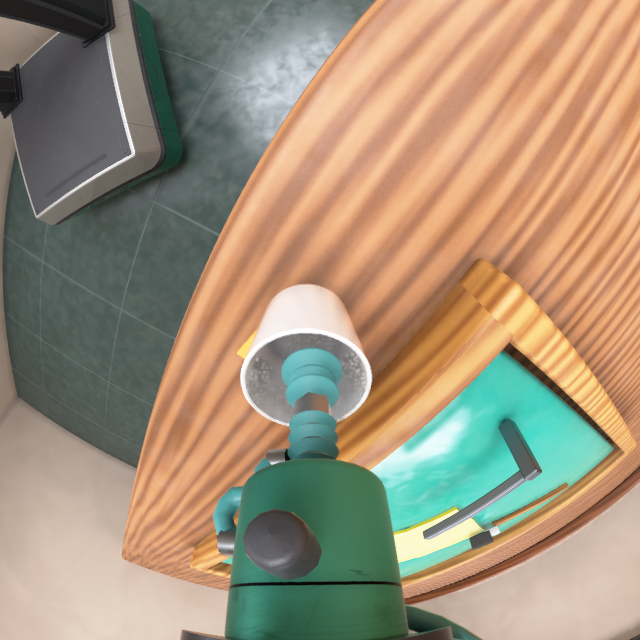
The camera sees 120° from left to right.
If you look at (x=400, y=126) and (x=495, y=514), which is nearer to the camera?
(x=400, y=126)

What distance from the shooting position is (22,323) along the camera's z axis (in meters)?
1.01

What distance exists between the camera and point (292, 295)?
14.8cm

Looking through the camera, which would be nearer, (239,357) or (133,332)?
(239,357)

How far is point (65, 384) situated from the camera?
120.2cm

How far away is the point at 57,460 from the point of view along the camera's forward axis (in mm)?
1227

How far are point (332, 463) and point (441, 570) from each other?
742 millimetres

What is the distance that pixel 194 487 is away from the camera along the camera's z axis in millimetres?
329

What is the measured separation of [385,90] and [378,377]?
0.643 ft

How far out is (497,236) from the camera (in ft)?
0.59

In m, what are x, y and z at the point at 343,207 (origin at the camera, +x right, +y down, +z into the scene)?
(0.014, -0.066, 0.171)

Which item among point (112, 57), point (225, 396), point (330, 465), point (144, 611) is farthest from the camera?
point (144, 611)

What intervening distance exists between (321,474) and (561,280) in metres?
0.25

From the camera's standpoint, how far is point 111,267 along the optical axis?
91.0cm

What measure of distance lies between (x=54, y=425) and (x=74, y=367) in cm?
72.8

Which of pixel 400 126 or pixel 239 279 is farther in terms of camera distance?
pixel 239 279

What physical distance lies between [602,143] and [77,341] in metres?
1.62

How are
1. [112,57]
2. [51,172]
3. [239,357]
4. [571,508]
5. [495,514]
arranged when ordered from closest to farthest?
[239,357] → [495,514] → [112,57] → [51,172] → [571,508]

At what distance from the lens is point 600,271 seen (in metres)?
0.19

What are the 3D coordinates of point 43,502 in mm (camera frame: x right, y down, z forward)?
(-1552, 1024, 981)

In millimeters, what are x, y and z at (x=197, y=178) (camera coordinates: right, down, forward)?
(-363, -419, 788)

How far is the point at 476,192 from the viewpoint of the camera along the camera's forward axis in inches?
6.47

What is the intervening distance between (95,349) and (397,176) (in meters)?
1.41
